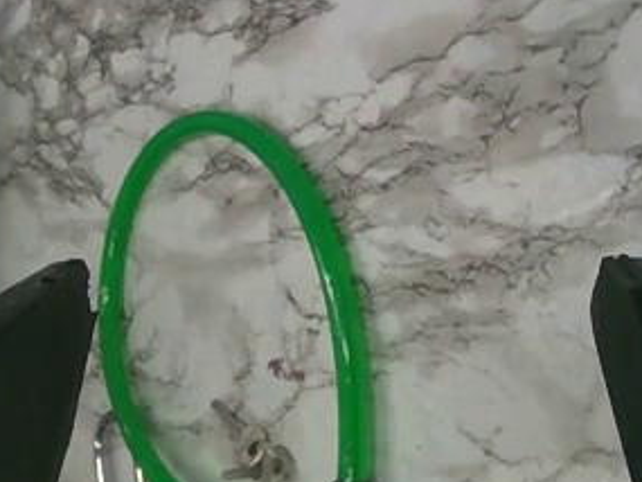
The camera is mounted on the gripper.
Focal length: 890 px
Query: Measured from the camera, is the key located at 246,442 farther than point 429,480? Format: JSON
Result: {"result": true}
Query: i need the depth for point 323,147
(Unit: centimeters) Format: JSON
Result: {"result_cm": 40.3}
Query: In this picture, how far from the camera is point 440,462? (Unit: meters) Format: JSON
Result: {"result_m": 0.358}
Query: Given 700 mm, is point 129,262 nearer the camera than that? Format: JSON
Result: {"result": true}
